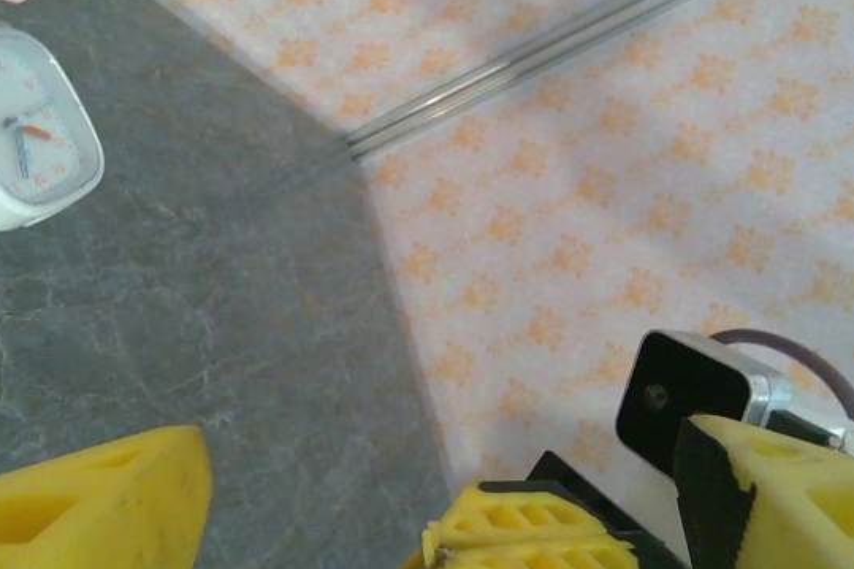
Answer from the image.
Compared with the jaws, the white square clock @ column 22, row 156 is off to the left.
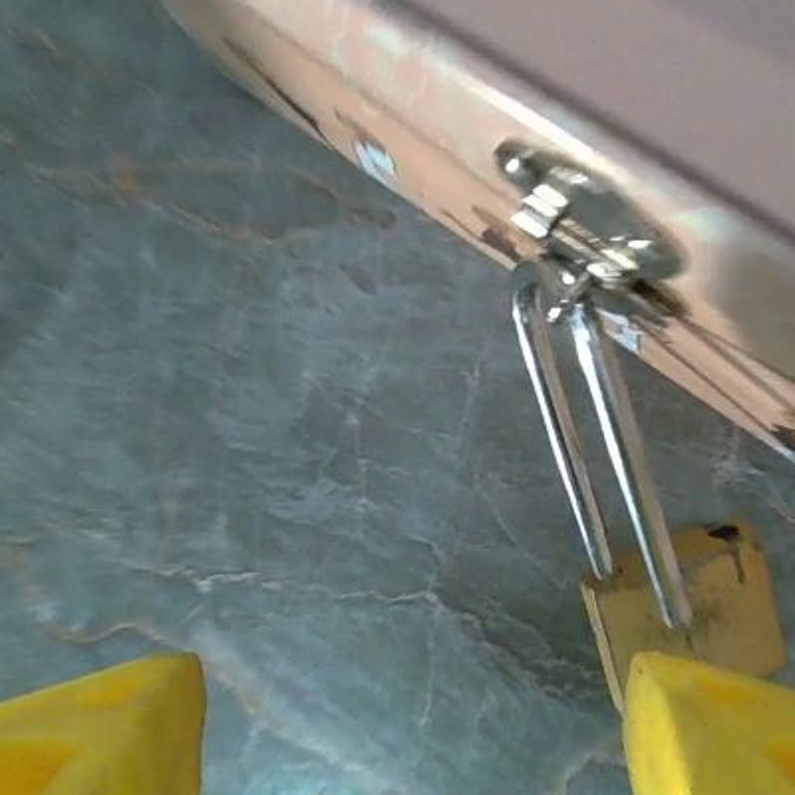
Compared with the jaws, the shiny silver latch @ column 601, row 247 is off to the right.
